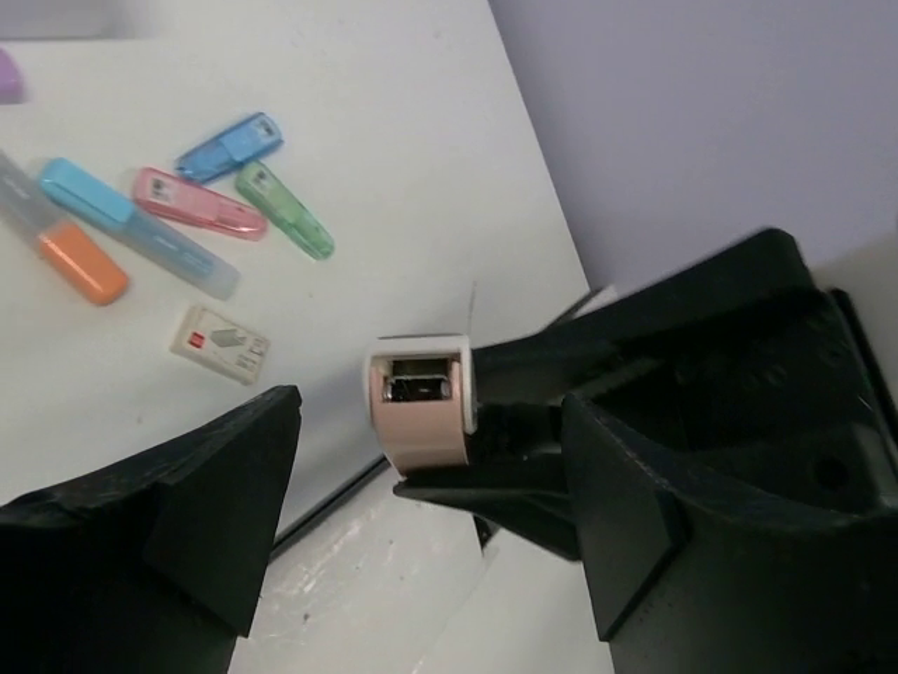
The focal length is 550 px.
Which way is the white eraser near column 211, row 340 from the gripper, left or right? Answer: left
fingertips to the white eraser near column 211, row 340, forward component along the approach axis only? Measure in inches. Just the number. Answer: 5.2
